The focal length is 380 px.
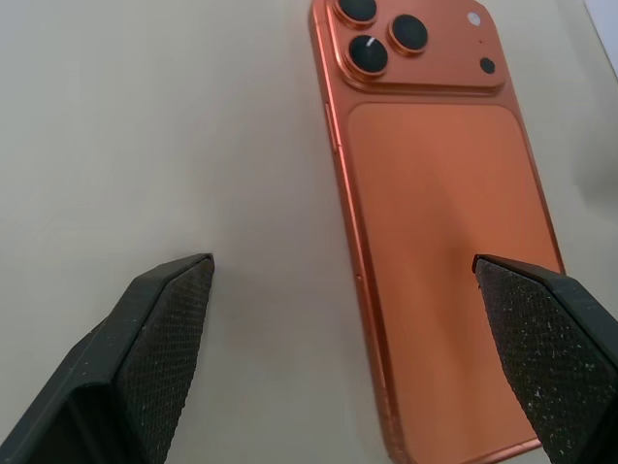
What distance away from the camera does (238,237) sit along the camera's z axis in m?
0.107

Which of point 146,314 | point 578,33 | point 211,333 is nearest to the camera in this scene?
point 146,314

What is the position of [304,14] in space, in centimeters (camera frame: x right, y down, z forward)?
(-0.2, -7.4, 13.0)

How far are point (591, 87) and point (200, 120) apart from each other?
17.9cm

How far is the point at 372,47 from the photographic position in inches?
4.68

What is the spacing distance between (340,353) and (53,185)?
0.087m

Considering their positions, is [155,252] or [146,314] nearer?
[146,314]

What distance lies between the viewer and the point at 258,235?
0.356ft

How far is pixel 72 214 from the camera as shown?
0.317 ft

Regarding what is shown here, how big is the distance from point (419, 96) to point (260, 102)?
5.1cm

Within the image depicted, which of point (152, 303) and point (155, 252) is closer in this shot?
point (152, 303)

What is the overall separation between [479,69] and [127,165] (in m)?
0.119

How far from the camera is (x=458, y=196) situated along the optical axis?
0.390ft

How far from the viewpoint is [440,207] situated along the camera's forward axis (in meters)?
0.116

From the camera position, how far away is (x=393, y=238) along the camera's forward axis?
10.8 centimetres

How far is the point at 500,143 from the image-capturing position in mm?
131

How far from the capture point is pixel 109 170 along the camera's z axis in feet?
0.332

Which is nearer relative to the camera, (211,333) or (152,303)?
(152,303)

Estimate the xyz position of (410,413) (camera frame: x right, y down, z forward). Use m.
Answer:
(0.027, 0.048, 0.101)

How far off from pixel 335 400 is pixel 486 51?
5.06 inches

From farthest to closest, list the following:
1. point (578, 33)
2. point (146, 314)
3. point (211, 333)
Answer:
point (578, 33), point (211, 333), point (146, 314)

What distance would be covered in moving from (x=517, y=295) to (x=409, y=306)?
3.0cm

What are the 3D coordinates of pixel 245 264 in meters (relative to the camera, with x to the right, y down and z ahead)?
(-0.017, 0.009, 0.106)
